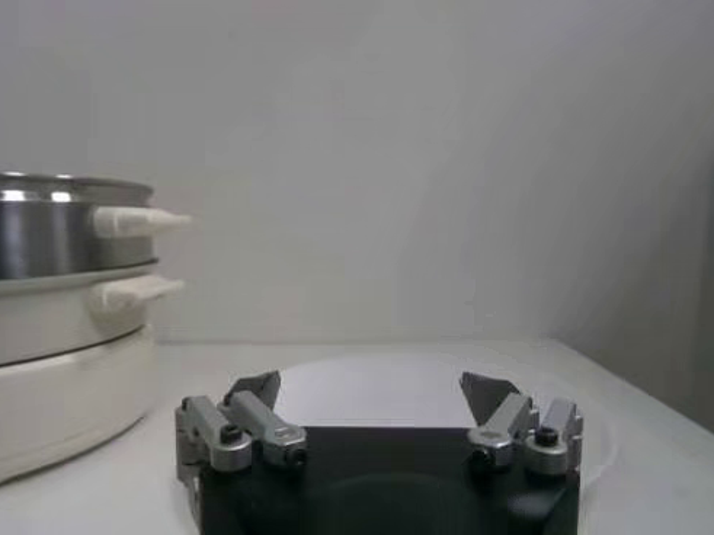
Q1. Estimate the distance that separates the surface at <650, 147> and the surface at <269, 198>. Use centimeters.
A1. 57.6 cm.

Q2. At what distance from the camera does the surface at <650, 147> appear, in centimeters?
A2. 71.5 cm.

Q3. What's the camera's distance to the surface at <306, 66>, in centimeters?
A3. 69.1 cm.

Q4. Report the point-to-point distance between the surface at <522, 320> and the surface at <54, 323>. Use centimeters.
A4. 62.6 cm.

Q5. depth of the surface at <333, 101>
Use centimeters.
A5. 69.8 cm.

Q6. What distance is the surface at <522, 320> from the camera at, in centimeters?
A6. 74.4 cm.

